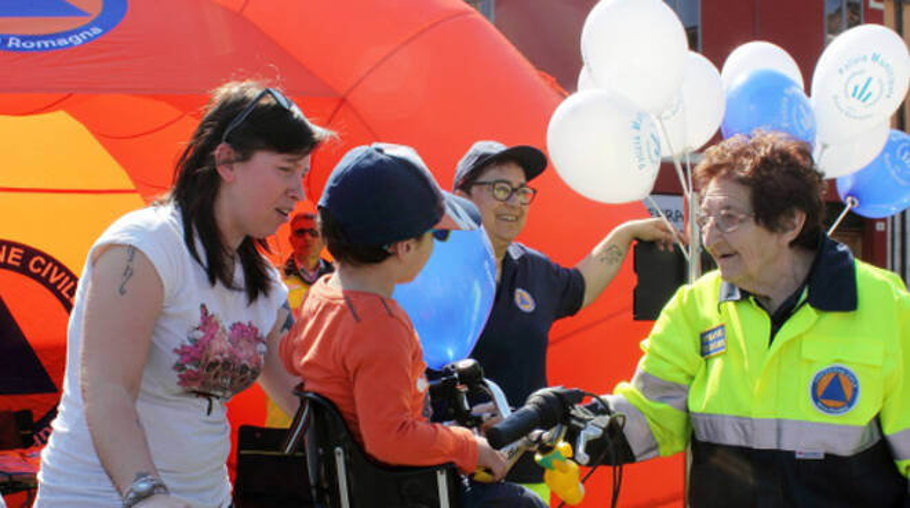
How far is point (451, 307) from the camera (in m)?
1.865
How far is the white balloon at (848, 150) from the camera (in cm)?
394.7
